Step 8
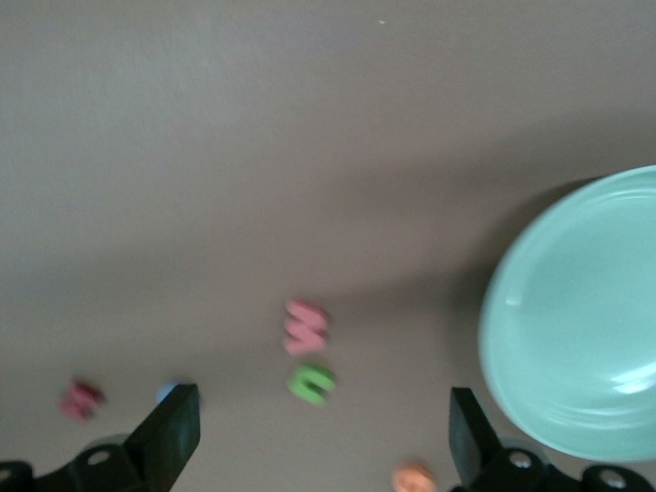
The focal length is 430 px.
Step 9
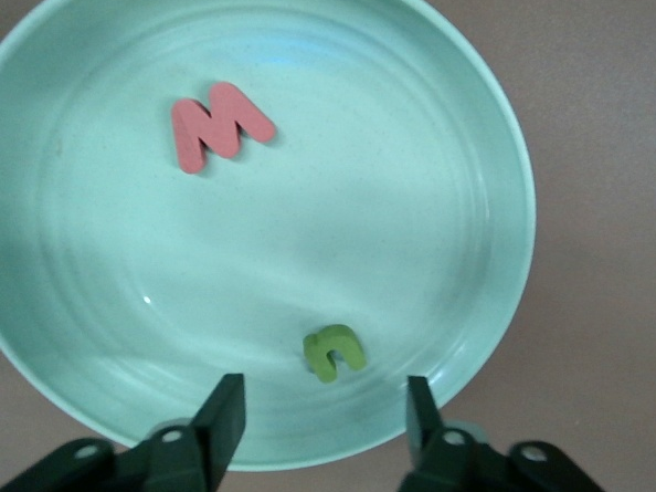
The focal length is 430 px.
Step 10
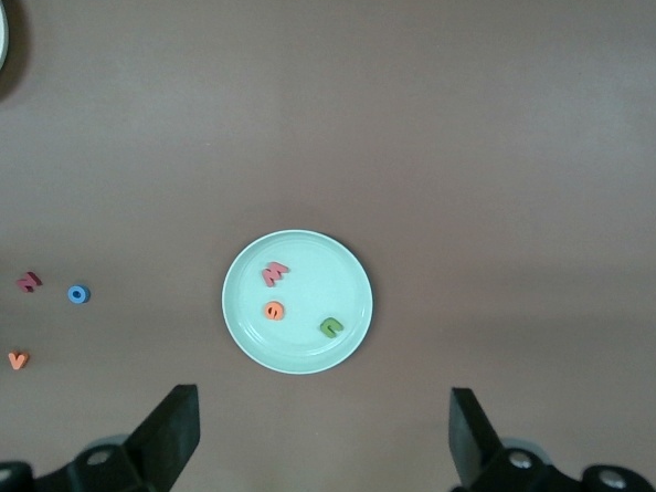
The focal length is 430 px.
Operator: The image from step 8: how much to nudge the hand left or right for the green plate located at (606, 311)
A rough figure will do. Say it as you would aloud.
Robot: right eighteen centimetres
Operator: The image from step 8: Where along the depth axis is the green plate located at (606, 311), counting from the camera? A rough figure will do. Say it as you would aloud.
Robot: twenty-eight centimetres
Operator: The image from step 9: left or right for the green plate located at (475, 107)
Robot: right
